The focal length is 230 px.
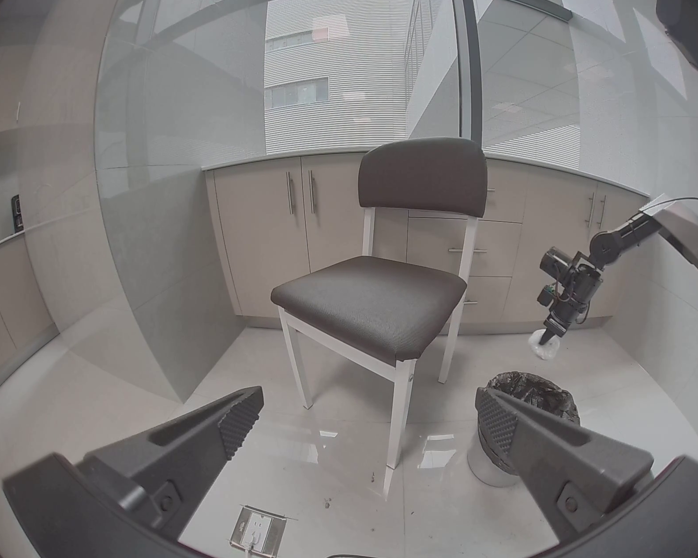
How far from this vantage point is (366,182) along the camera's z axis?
68.1 cm

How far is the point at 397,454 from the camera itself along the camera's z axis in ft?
1.558

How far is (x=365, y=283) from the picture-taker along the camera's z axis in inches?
20.97

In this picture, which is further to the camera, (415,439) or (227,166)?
(227,166)

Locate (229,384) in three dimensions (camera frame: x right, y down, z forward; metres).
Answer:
(-0.471, 0.410, 0.791)

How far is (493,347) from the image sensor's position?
2.965 feet

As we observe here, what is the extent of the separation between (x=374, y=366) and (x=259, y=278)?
72.5cm

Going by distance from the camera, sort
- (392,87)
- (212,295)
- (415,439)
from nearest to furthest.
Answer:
1. (415,439)
2. (212,295)
3. (392,87)

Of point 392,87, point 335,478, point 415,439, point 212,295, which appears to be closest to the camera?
point 335,478

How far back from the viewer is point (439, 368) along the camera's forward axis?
839 mm

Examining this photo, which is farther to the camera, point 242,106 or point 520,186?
point 242,106

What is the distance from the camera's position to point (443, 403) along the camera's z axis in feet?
2.233

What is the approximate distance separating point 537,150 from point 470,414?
140.1 cm

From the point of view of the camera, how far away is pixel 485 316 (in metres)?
0.896

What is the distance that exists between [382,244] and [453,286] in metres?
0.366

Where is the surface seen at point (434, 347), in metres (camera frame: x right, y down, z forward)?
(0.383, 0.311, 0.960)

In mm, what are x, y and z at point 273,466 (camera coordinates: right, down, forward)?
(-217, 520, 515)

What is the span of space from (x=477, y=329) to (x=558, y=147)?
1.197 m

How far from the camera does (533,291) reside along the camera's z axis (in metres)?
0.812

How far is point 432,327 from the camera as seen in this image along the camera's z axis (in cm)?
37.6

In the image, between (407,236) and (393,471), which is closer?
(393,471)

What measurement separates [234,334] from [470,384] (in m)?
1.068

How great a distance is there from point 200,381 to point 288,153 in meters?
0.931
